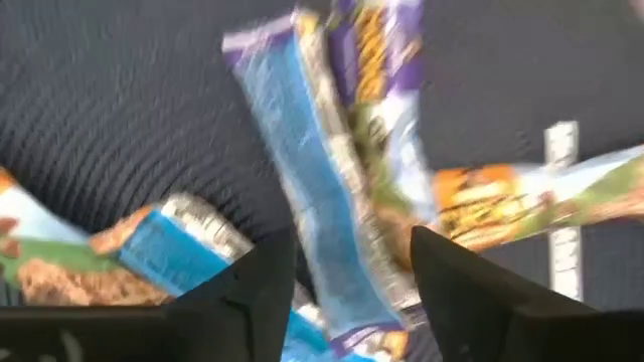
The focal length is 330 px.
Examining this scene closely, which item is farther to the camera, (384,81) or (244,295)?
(384,81)

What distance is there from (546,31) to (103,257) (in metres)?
0.204

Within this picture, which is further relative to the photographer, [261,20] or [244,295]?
[261,20]

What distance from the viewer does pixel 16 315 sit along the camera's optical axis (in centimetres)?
3.5

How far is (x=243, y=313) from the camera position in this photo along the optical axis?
0.189 ft

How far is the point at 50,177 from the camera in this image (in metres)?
0.139

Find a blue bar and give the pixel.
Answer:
[322, 191]

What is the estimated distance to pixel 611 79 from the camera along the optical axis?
143 millimetres

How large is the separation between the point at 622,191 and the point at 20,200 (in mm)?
226

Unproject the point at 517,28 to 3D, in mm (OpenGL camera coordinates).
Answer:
(84, 67, -139)

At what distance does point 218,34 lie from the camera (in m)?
0.135

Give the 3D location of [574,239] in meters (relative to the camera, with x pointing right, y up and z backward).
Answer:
(0.115, -0.026, -0.148)

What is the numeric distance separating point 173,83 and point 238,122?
0.031m

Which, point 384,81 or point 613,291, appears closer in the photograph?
point 384,81

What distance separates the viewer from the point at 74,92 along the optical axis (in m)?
0.136

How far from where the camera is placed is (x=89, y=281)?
0.121 metres

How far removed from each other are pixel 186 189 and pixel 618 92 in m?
0.194

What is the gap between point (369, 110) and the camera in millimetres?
118
